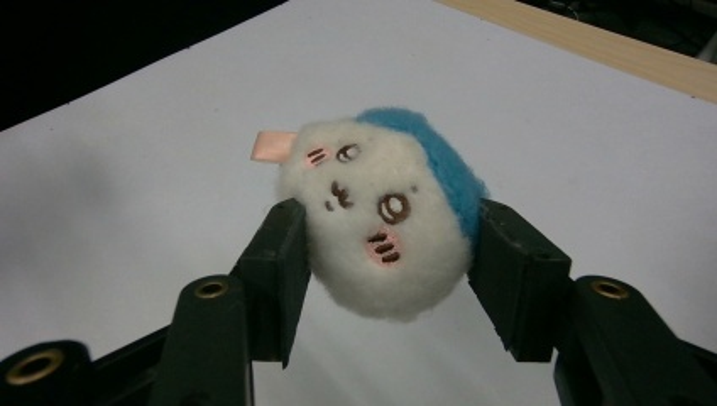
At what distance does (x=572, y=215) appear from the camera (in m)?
0.233

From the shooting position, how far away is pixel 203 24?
43.7 cm

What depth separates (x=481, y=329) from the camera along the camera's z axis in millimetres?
195

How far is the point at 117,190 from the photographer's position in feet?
0.903

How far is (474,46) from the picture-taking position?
0.355 meters

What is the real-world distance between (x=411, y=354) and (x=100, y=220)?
23.1 cm

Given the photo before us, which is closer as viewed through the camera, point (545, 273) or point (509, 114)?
point (545, 273)

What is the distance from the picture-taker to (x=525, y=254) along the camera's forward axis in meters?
0.066

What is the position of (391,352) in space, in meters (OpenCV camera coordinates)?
(0.018, 0.078, 0.191)

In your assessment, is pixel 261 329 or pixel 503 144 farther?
pixel 503 144

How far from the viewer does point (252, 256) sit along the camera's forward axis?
6.6 cm

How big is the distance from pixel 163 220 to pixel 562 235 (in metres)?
0.263

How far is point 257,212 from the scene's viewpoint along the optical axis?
0.831 feet

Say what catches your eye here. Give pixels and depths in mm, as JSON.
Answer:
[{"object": "small plush toy", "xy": [384, 224], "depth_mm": 72}]

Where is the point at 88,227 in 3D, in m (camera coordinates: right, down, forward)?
(-0.189, 0.018, 0.256)

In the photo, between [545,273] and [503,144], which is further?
[503,144]

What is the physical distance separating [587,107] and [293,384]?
29.4cm

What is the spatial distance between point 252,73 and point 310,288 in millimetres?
236
